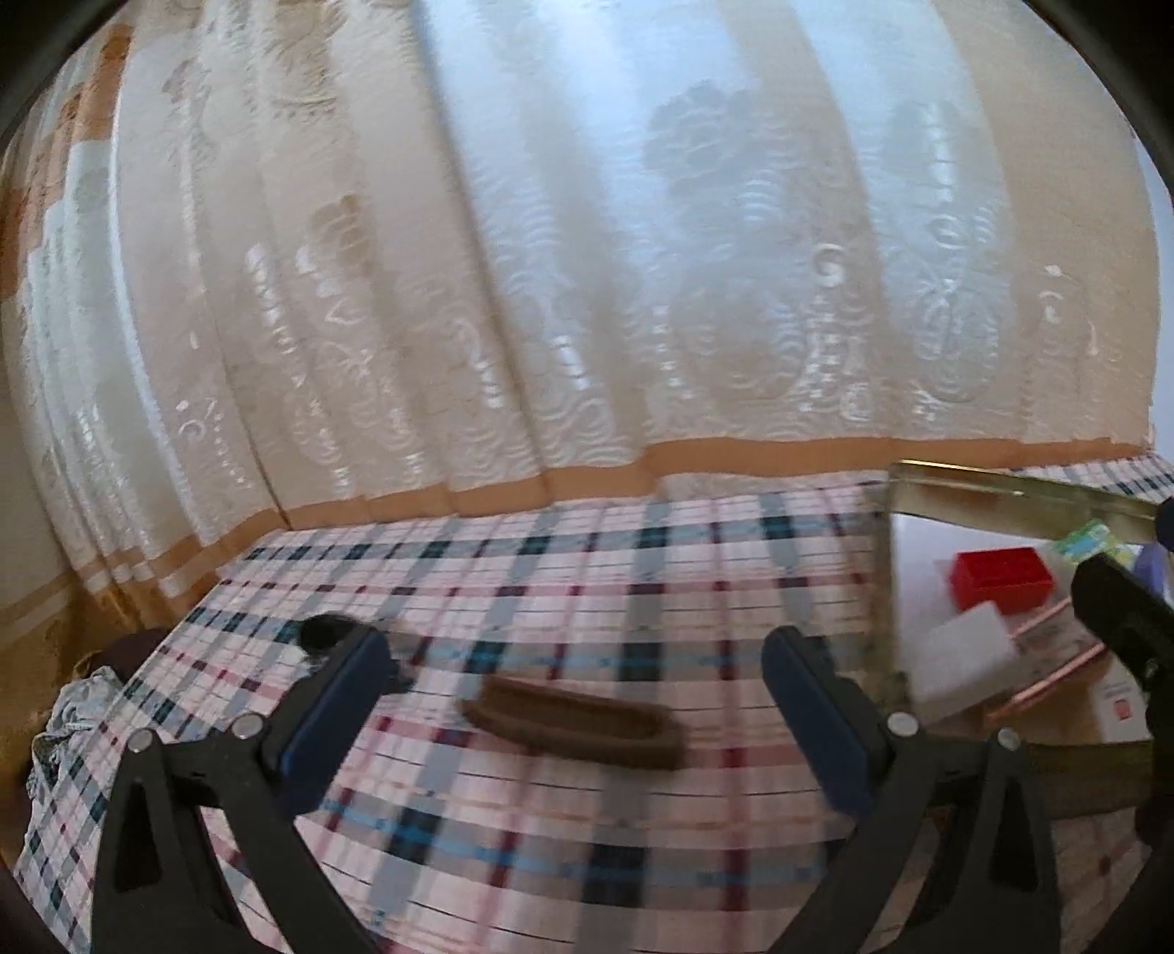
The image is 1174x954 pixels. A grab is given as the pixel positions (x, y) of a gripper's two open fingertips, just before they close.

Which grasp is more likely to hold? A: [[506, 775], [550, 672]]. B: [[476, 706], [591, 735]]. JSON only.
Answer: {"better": "A", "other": "too_narrow"}

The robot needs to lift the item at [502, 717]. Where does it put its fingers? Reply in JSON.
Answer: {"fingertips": [[549, 776], [590, 687]]}

